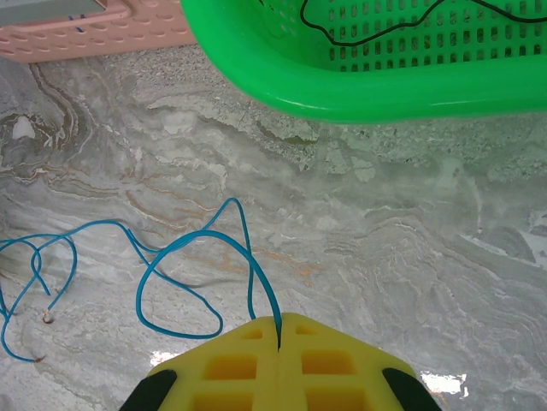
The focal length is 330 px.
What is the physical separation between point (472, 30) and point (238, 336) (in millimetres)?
199

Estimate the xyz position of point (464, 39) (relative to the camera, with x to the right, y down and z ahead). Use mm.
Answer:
(104, -91, 181)

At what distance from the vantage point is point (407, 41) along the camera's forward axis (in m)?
0.19

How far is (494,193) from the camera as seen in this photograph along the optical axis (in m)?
0.18

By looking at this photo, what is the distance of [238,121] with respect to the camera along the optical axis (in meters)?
0.21

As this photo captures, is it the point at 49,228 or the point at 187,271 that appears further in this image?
the point at 49,228

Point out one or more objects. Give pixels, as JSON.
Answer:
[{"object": "blue cable", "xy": [179, 241]}]

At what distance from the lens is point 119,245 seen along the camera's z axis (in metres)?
0.23

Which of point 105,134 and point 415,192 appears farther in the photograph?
point 105,134

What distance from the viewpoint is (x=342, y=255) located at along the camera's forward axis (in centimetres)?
19.8

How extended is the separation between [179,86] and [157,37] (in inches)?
1.24

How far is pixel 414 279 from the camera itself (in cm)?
18.9

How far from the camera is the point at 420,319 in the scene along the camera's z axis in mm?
188

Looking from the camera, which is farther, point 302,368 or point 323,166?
point 323,166

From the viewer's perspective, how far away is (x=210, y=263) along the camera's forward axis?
0.22 metres

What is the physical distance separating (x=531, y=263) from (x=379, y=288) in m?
0.08

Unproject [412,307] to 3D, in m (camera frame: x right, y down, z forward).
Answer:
(0.078, 0.058, 0.189)

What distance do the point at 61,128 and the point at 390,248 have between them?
9.71 inches
